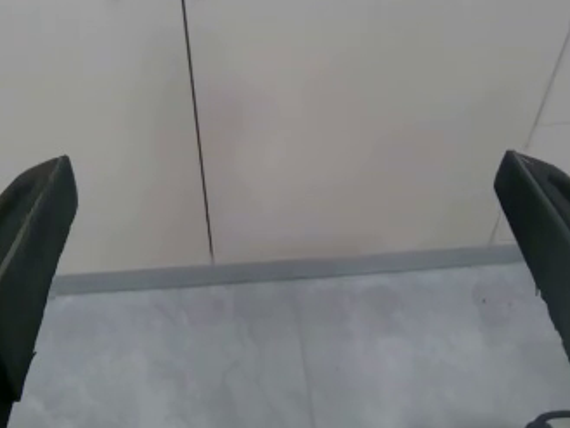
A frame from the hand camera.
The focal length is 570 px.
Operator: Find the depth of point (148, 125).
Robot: 24 inches or so.
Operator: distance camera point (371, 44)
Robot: That's 23 inches.
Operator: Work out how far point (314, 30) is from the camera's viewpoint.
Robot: 22 inches from the camera.
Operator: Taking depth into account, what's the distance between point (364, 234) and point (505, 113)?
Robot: Roughly 10 inches in a straight line.
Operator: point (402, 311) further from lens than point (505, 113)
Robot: Yep.
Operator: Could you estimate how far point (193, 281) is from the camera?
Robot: Approximately 36 inches.
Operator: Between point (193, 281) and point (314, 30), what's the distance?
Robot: Looks like 19 inches.
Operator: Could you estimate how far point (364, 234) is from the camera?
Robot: About 32 inches.
